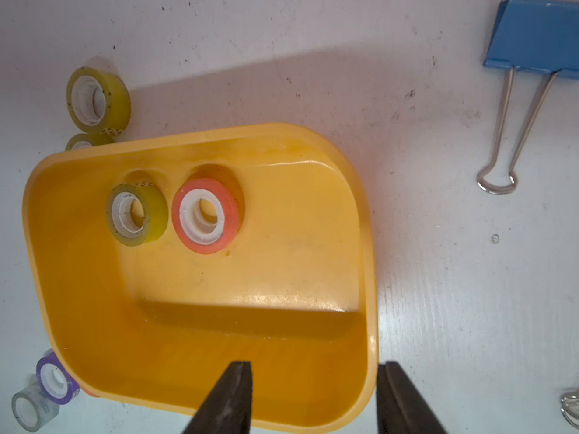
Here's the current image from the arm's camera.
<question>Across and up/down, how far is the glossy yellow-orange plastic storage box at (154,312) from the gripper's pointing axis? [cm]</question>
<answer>Left: 15.7cm; down: 11.1cm.</answer>
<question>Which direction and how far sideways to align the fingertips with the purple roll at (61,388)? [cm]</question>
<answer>Left: 29.2cm.</answer>
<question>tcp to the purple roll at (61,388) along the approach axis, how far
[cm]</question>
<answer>14.5cm.</answer>
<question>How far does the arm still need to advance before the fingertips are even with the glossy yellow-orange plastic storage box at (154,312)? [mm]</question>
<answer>141mm.</answer>
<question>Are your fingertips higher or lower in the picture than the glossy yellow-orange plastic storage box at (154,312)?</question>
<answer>Lower.</answer>
